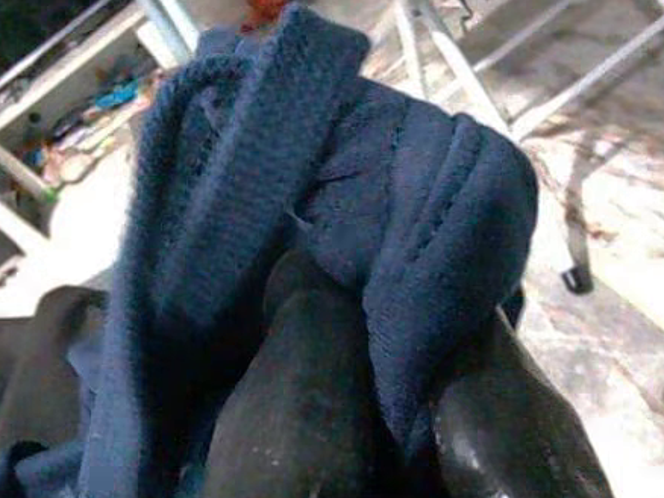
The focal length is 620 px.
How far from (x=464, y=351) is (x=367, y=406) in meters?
0.01

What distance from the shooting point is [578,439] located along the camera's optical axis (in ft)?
0.20

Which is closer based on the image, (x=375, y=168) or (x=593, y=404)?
(x=375, y=168)

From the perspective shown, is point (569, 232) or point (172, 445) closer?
point (172, 445)

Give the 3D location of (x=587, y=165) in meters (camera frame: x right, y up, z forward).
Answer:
(0.418, 0.137, 1.001)

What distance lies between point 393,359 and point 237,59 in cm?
4.2

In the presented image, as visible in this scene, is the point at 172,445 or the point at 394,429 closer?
the point at 394,429

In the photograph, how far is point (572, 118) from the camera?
1.09 m

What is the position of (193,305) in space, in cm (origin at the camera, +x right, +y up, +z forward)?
(-1.9, -0.8, 8.2)

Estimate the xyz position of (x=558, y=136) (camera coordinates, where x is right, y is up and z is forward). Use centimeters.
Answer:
(39.9, 19.8, 107.6)

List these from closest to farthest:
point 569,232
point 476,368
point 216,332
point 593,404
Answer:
point 476,368 < point 216,332 < point 593,404 < point 569,232

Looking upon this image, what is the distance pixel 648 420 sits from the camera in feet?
2.36

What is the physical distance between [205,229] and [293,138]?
1.6 cm

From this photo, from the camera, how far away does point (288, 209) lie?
7.9 centimetres

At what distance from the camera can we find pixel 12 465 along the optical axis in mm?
162

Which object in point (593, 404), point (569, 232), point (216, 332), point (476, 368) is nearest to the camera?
point (476, 368)

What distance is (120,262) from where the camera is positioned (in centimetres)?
7.9

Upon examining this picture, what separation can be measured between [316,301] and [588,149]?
1060 millimetres

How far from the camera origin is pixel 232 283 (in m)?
0.08

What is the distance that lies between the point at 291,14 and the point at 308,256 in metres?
0.03

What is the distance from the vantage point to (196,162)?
0.08 metres

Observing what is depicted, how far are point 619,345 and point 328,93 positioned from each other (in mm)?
818

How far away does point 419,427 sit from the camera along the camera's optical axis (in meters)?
0.06
